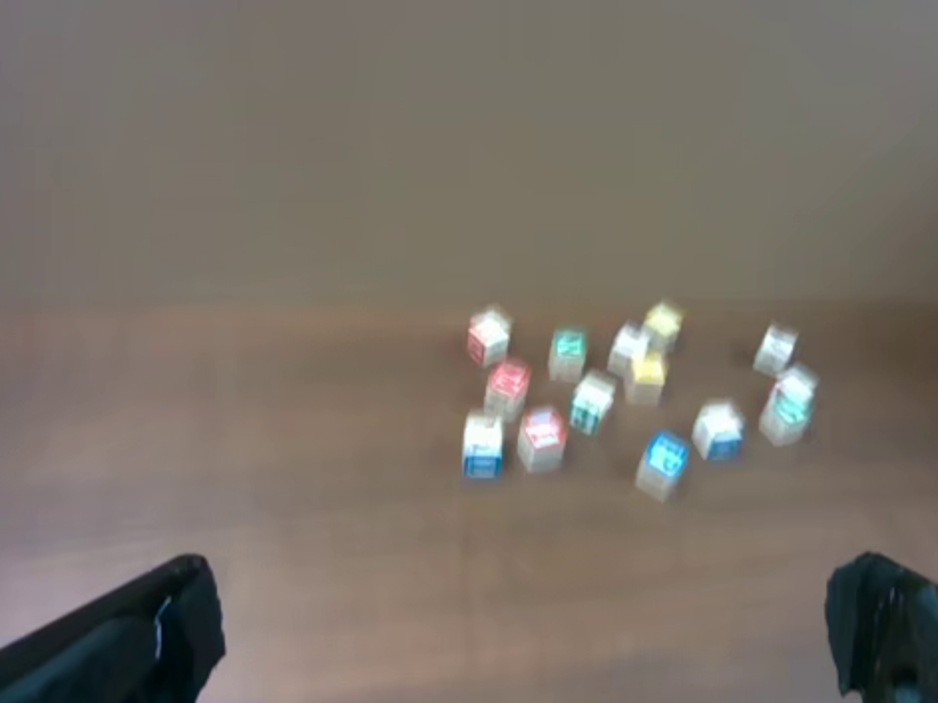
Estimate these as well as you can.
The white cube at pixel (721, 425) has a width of 4 centimeters.
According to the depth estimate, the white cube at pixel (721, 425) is 57 centimeters from the camera.
